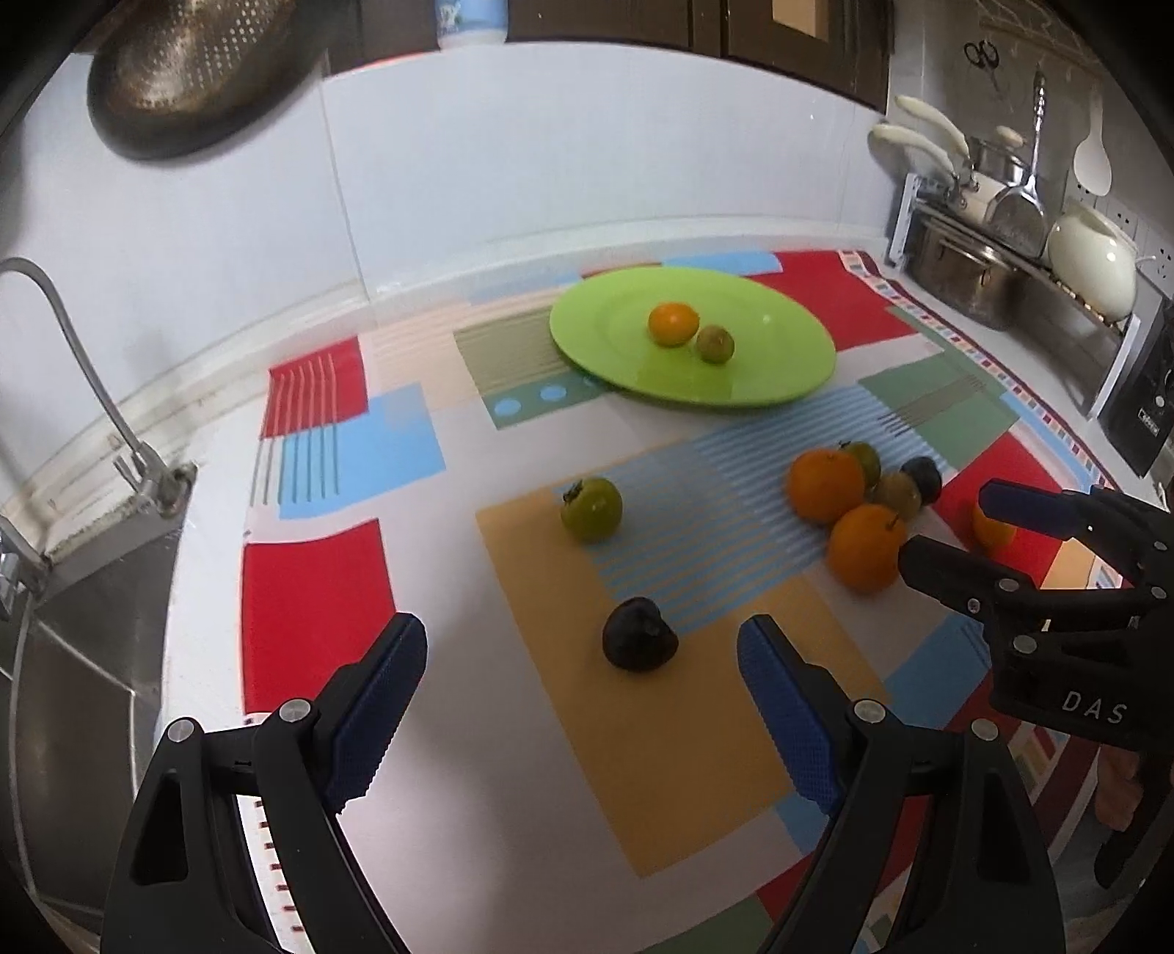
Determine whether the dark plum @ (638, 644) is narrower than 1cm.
Nope.

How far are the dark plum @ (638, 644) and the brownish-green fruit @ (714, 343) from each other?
Best guess: 20.9cm.

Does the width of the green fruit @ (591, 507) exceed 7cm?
Nope.

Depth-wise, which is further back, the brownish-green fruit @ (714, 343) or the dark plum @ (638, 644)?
The more distant is the brownish-green fruit.

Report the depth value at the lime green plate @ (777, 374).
That's 27.5cm.

